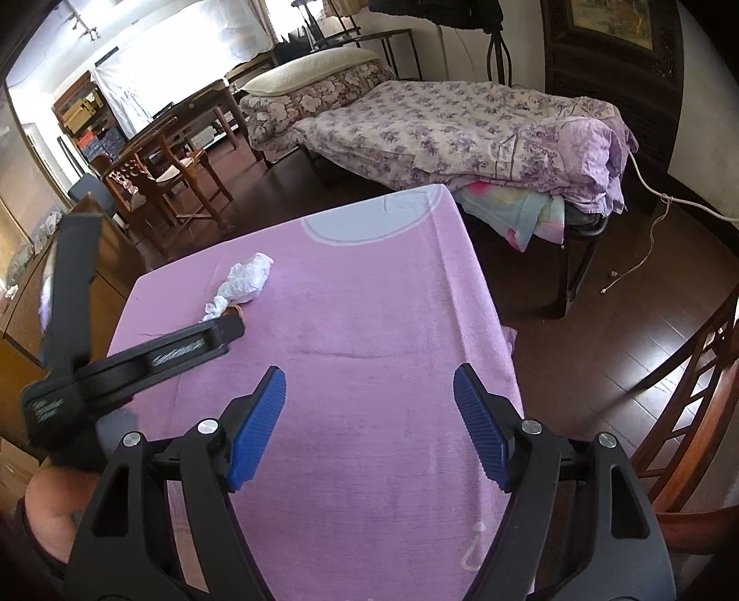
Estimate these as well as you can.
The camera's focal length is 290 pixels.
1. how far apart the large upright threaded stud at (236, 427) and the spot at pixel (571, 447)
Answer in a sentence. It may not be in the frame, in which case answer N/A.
N/A
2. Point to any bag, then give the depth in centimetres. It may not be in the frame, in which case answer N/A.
(244, 279), 21.9 cm
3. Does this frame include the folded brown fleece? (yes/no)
No.
